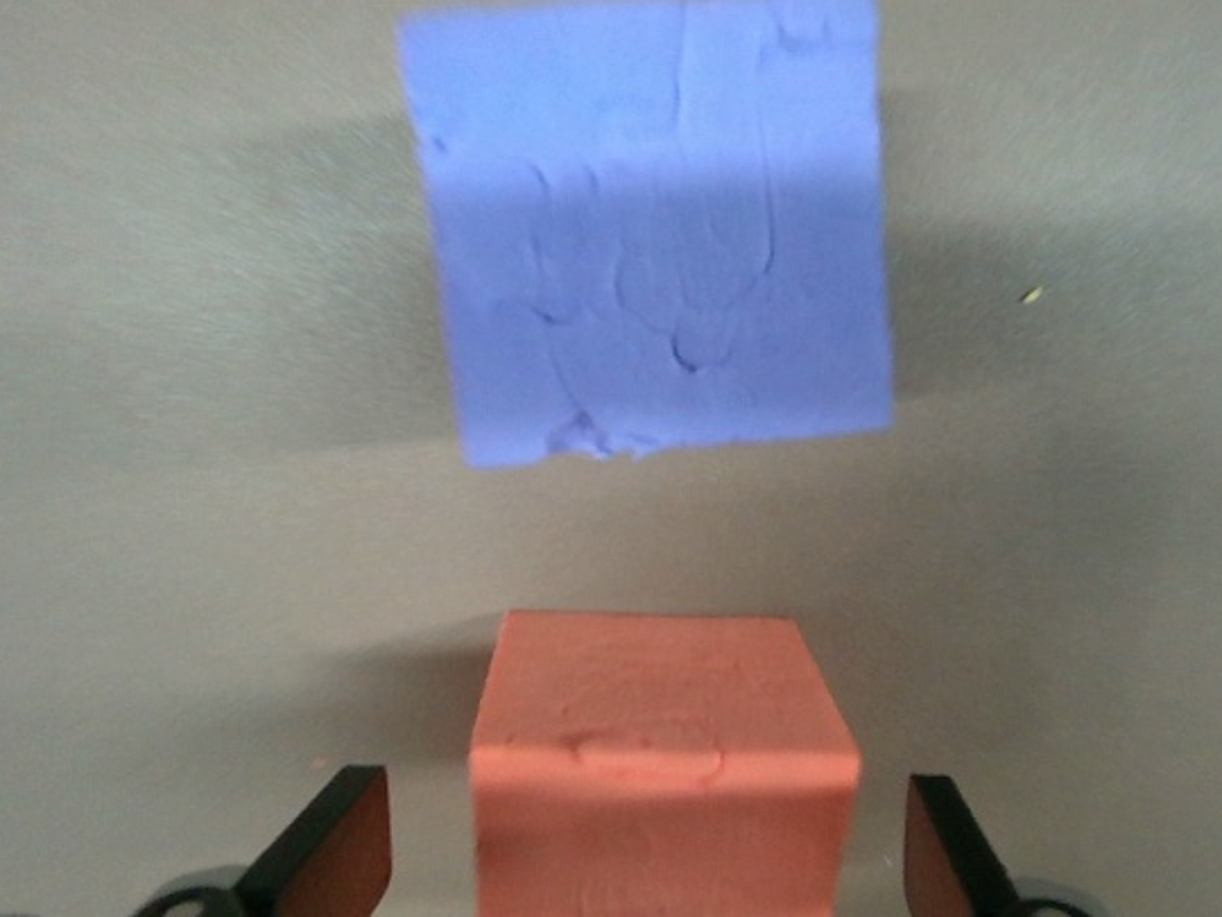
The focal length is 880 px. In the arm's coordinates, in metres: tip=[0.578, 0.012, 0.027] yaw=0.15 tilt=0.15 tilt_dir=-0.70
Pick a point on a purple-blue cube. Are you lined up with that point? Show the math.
Purple-blue cube: pixel (652, 223)
Where the gripper would land: (649, 823)
Error right in the picture: about 0.004 m
Error up in the picture: about 0.105 m
Picture right, in the arm's axes = (cos(yaw), sin(yaw)) = (cos(0.15), sin(0.15)) = (0.989, 0.149)
Picture up, in the arm's axes = (-sin(yaw), cos(yaw)) = (-0.149, 0.989)
Move = error right * picture right + error up * picture up = 0.004 * (0.989, 0.149) + 0.105 * (-0.149, 0.989) = (-0.012, 0.104) m
New position = tip + move = (0.578, 0.012) + (-0.012, 0.104) = (0.566, 0.116) m
Distance to move = sqrt((-0.012)^2 + 0.104^2) = 0.105 m
Lined up (within 0.02 m)? 0.105 >= 0.02, so no
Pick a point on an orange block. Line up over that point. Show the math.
Orange block: pixel (652, 813)
Where the gripper would land: (649, 823)
Error right in the picture: about 0.000 m
Error up in the picture: about 0.016 m
Picture right, in the arm's axes = (cos(yaw), sin(yaw)) = (cos(0.15), sin(0.15)) = (0.989, 0.149)
Picture up, in the arm's axes = (-sin(yaw), cos(yaw)) = (-0.149, 0.989)
Move = error right * picture right + error up * picture up = 0.000 * (0.989, 0.149) + 0.016 * (-0.149, 0.989) = (-0.002, 0.016) m
New position = tip + move = (0.578, 0.012) + (-0.002, 0.016) = (0.576, 0.028) m
Distance to move = sqrt((-0.002)^2 + 0.016^2) = 0.016 m
Lined up already (within 0.02 m)? 0.016 < 0.02, so yes
